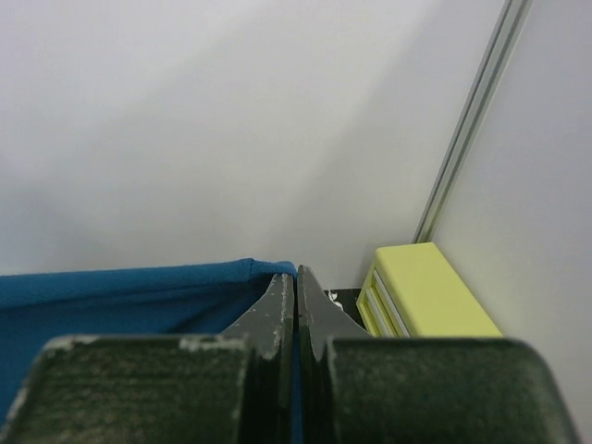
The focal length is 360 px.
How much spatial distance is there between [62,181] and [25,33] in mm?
236

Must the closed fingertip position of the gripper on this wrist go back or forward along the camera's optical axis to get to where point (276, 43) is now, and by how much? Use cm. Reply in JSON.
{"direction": "forward", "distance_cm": 41.7}

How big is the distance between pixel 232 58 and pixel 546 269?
59.1cm

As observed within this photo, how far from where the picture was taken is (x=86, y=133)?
0.591m

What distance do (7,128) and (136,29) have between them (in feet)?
0.862

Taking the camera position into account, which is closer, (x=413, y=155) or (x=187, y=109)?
(x=187, y=109)

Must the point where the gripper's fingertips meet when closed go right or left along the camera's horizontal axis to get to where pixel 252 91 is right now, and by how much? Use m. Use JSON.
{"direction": "left", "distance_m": 0.078}

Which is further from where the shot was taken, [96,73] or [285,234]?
[285,234]

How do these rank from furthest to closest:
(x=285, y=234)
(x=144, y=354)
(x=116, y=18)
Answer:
(x=285, y=234), (x=116, y=18), (x=144, y=354)

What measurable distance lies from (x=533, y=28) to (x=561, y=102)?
14.0 centimetres

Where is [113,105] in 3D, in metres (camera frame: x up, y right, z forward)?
(0.192, -0.298, 0.575)

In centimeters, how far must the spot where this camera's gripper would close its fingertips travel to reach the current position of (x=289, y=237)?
66.1

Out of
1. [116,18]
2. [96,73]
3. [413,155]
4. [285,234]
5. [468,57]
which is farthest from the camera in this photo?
[285,234]

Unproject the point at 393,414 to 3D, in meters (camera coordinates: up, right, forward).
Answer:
(-0.016, 0.008, 0.030)

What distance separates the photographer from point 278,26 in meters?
0.552

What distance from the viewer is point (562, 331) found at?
1.750 feet

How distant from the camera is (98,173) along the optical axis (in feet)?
2.091

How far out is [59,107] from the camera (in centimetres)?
56.0

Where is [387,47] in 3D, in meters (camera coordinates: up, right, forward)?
(0.298, 0.146, 0.601)

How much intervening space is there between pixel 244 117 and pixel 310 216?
25.9 cm

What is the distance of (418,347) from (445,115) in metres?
0.750

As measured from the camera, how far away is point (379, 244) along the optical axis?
0.879 meters

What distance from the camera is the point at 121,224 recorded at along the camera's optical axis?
0.709m

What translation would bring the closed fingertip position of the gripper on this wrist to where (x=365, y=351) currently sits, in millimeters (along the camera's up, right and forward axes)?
(8, 8, -116)

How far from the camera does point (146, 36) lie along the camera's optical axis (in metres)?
0.526

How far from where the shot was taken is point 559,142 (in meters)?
0.536
